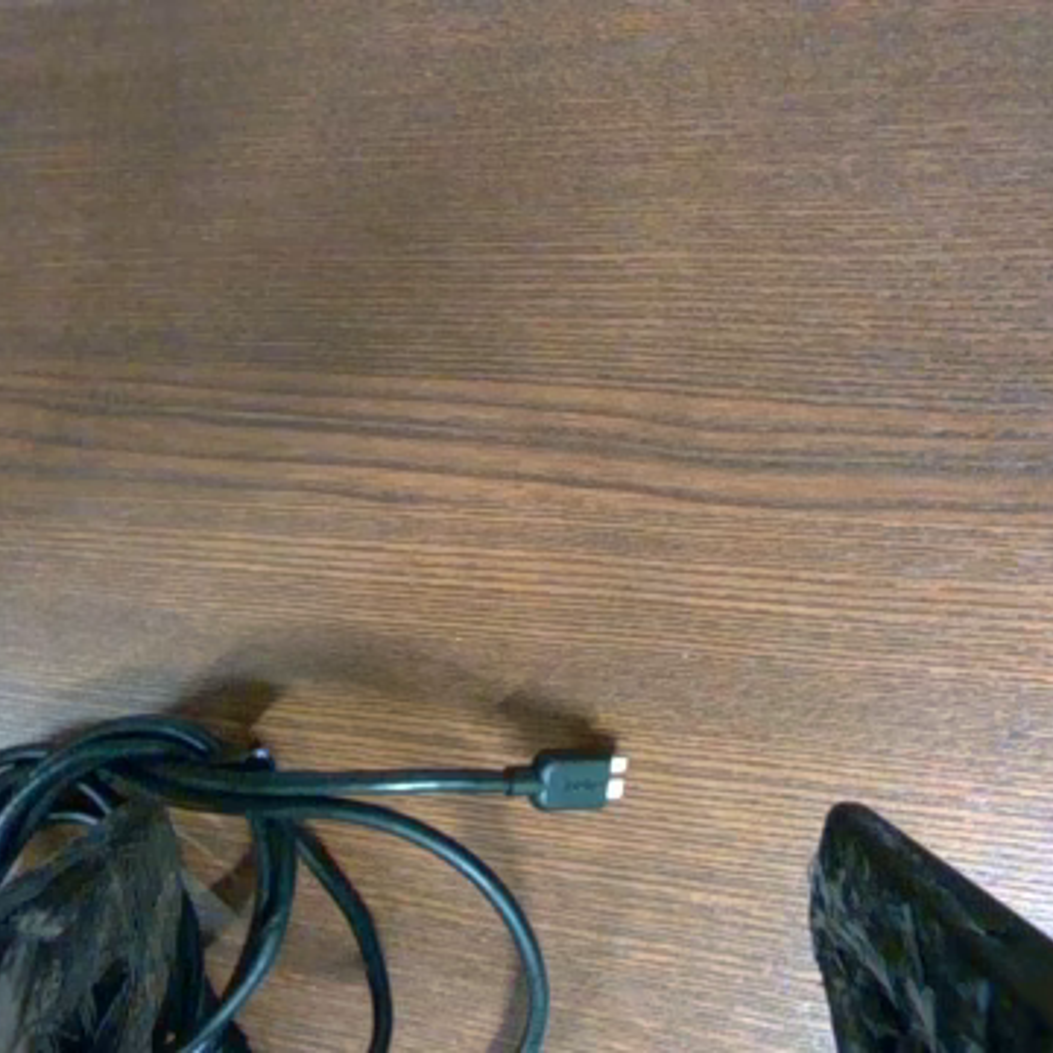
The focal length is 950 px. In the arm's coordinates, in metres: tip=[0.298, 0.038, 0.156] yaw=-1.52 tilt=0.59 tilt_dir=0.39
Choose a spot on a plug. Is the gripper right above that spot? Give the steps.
Plug: at (571, 776)
Going straight down, the gripper lands at: (636, 729)
Offset right in the image ≈ -0.016 m
Offset up in the image ≈ -0.011 m
Image right, in the arm's axes = (cos(yaw), sin(yaw)) = (cos(-1.52), sin(-1.52)) = (0.051, -0.999)
Image up, in the arm's axes = (-sin(yaw), cos(yaw)) = (0.999, 0.051)
Move = offset right × image right + offset up × image up = -0.016 × (0.051, -0.999) + (-0.011) × (0.999, 0.051) = (-0.012, 0.015) m
Goal = tip + move = (0.298, 0.038) + (-0.012, 0.015) = (0.286, 0.053) m
Distance to move = √((-0.012)² + 0.015²) = 0.019 m
Lined up (within 0.02 m)? 0.019 < 0.02, so yes
